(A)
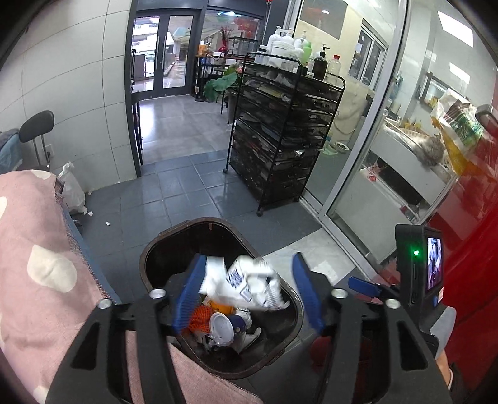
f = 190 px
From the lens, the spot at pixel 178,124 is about 229.1cm away.
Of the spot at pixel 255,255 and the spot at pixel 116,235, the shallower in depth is the spot at pixel 255,255.
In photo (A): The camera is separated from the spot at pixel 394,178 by 79.0cm.
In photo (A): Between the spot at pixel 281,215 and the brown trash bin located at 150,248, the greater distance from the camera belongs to the spot at pixel 281,215.
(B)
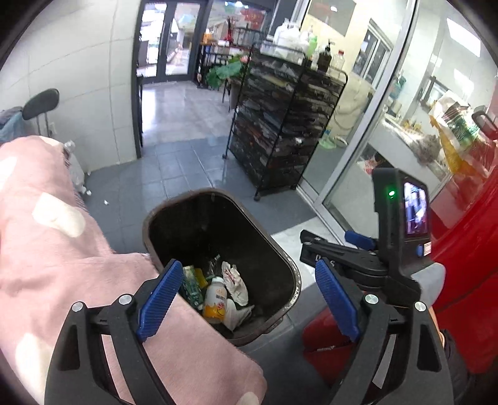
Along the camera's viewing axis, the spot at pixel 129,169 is 113.1cm out.
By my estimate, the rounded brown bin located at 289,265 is 34.0cm from the camera.
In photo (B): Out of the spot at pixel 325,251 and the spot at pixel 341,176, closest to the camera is the spot at pixel 325,251.
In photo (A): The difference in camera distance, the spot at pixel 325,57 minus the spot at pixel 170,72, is -235.4cm.
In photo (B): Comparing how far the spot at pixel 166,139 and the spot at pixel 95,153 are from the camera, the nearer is the spot at pixel 95,153.
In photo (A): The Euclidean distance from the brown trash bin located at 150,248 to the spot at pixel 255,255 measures 20.7cm.
